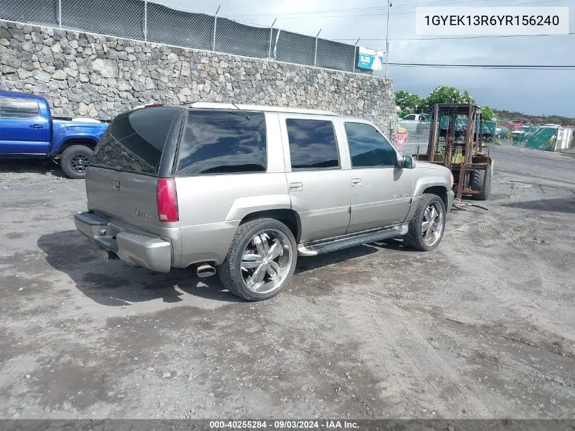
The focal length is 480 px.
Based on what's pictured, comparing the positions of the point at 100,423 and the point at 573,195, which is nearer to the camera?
the point at 100,423

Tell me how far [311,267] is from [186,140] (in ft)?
8.38

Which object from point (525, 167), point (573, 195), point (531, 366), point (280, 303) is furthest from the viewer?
point (525, 167)

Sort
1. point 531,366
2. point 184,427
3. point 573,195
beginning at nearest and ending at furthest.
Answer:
1. point 184,427
2. point 531,366
3. point 573,195

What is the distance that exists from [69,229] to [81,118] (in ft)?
20.1

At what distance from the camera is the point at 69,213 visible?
8.27m

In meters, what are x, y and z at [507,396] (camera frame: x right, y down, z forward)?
(1.52, 1.25, 3.30)

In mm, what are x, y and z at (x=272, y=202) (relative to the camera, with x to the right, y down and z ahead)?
(-146, -126, 4660)

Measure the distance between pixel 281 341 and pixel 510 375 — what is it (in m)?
1.77

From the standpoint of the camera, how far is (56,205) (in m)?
8.88

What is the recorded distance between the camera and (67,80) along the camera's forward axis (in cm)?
1367

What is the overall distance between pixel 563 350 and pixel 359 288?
2.03 metres

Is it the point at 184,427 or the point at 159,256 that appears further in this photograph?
the point at 159,256

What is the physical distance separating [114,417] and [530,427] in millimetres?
2563

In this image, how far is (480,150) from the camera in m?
13.0

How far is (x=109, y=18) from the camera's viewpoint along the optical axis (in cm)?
1455

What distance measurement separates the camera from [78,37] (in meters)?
13.8

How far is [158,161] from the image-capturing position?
411 cm

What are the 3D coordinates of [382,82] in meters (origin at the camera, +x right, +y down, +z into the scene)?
(4.60, -6.45, 23.31)

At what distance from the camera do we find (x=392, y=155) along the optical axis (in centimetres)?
618

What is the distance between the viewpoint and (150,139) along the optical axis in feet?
14.3

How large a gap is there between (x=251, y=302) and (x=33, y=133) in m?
8.79
